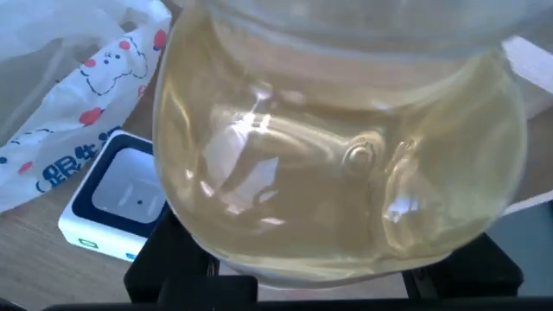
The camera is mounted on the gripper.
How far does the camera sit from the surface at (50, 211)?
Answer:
roughly 11.2 in
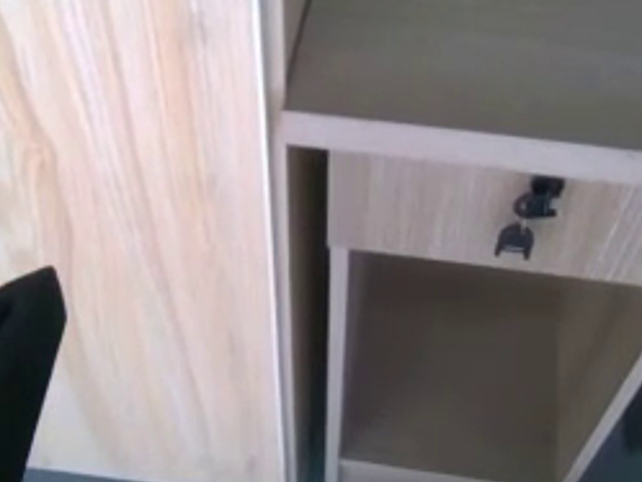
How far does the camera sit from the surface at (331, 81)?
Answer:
roughly 22.3 in
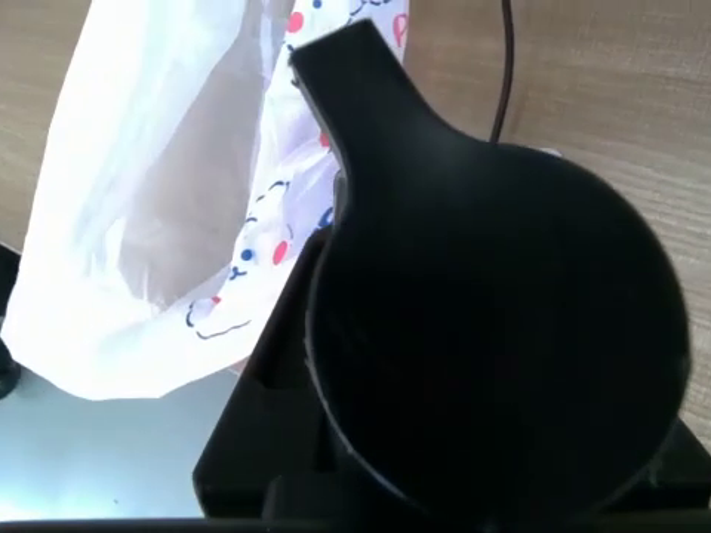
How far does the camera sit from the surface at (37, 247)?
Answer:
roughly 11.4 in
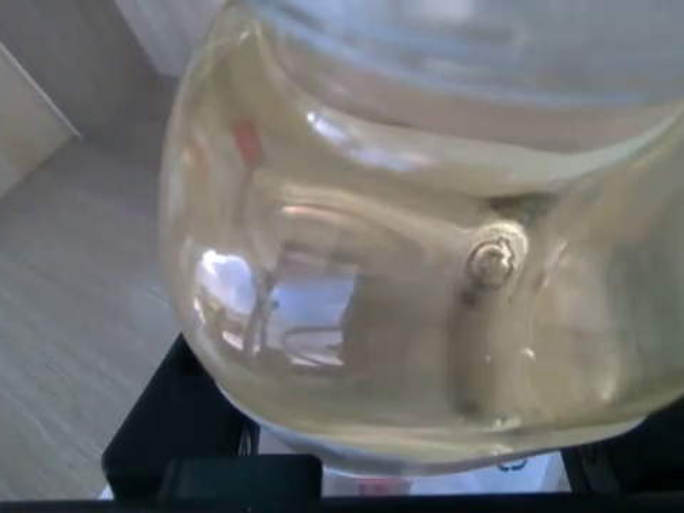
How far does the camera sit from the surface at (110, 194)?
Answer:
roughly 20.9 in
